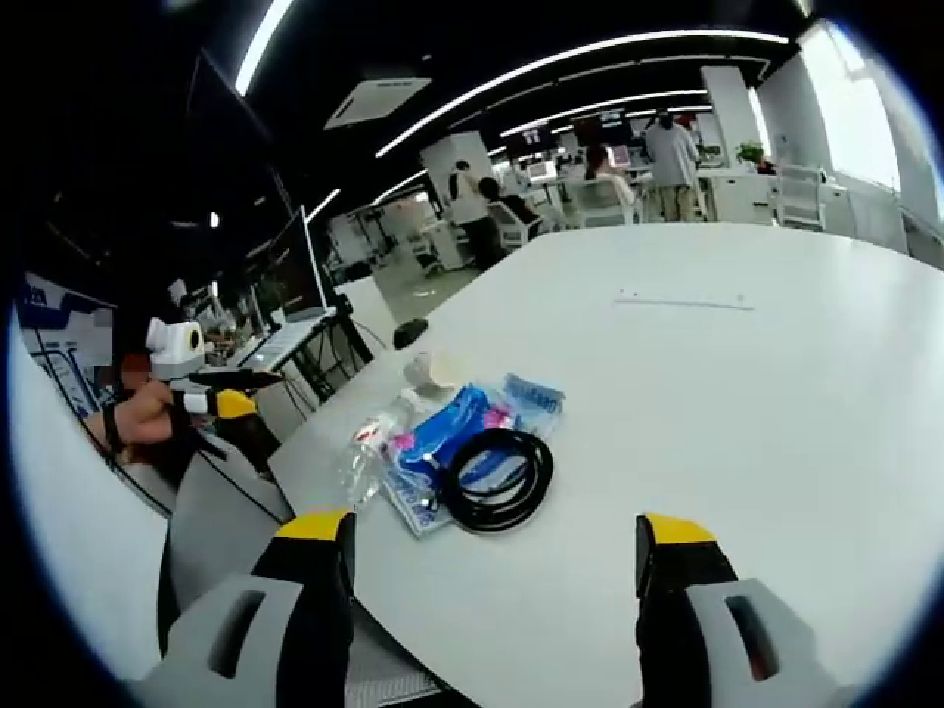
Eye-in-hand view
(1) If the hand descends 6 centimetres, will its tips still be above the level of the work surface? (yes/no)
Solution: Yes
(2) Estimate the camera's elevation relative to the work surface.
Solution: The lens's height over the work surface is 24.8 centimetres.
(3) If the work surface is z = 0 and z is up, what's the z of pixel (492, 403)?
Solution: Measured up from the work surface, pixel (492, 403) is at 2.6 centimetres.
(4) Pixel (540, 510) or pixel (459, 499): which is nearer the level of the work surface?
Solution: The one that's lower is pixel (540, 510).
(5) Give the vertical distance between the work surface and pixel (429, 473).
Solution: Relative to the work surface, the height of pixel (429, 473) is 2.7 centimetres.
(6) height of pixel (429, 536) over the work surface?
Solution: Measured up from the work surface, pixel (429, 536) is at 0.0 centimetres.
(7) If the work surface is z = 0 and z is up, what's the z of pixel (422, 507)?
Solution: Pixel (422, 507) is 1.8 centimetres above the work surface.
